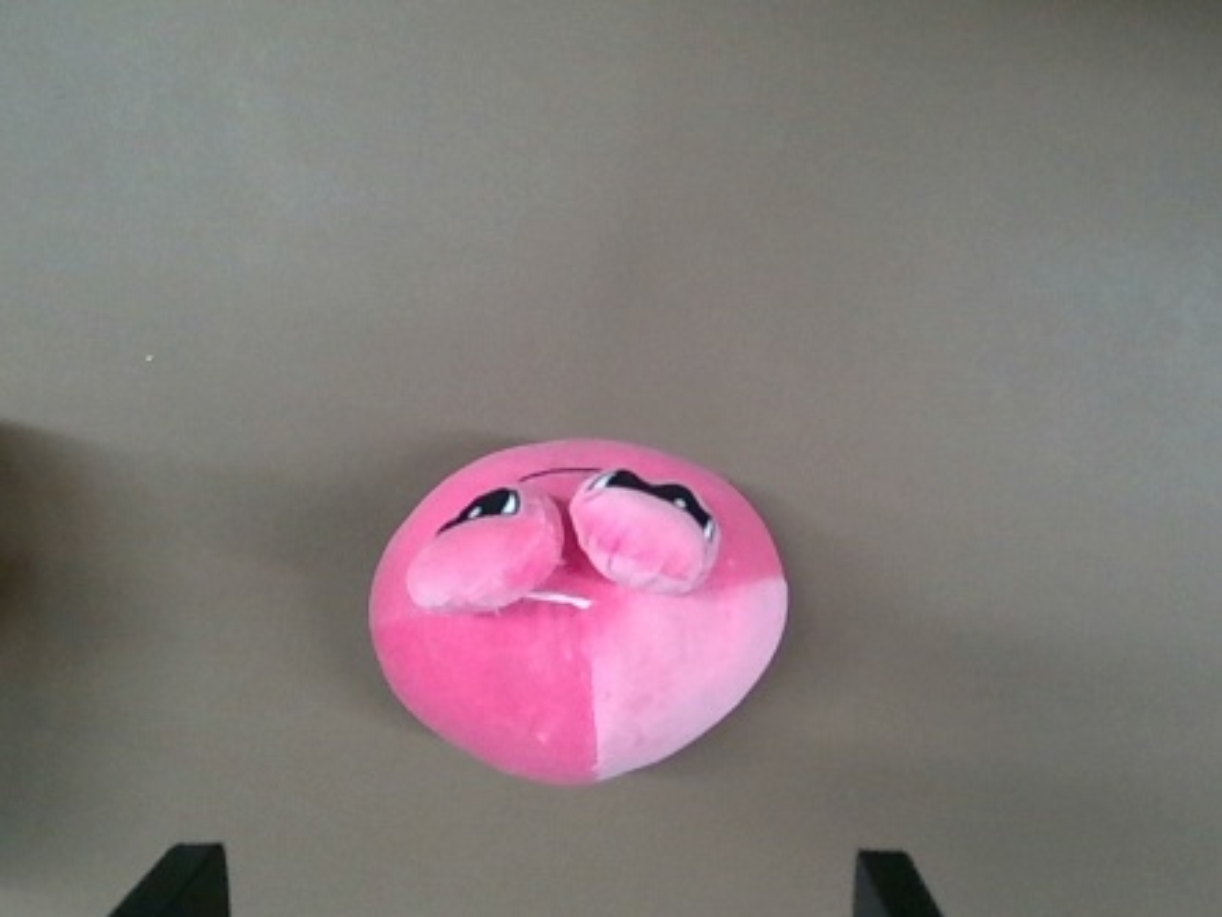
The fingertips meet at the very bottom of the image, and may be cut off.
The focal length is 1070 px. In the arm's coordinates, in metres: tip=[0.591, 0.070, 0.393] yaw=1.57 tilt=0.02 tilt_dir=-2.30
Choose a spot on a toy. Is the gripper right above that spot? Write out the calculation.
Toy: pixel (582, 609)
Spot straight below the gripper: (598, 578)
Offset right in the image ~ -0.006 m
Offset up in the image ~ -0.012 m
Image right, in the arm's axes = (cos(yaw), sin(yaw)) = (cos(1.57), sin(1.57)) = (0.001, 1.000)
Image up, in the arm's axes = (-sin(yaw), cos(yaw)) = (-1.000, 0.001)
Move = offset right * image right + offset up * image up = -0.006 * (0.001, 1.000) + (-0.012) * (-1.000, 0.001) = (0.012, -0.006) m
New position = tip + move = (0.591, 0.070) + (0.012, -0.006) = (0.603, 0.064) m
Length of the move = sqrt(0.012**2 + (-0.006)**2) = 0.013 m
Lined up (within 0.02 m)? 0.013 < 0.02, so yes
